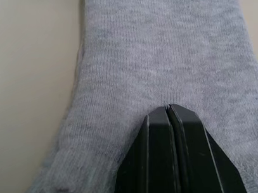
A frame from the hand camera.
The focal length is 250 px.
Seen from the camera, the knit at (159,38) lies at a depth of 112mm.
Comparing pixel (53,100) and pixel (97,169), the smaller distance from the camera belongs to pixel (97,169).
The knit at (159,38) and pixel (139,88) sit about 29mm from each other.
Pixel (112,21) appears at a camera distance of 113mm.
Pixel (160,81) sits 102mm from the camera.
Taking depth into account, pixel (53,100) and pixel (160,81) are 46mm apart.
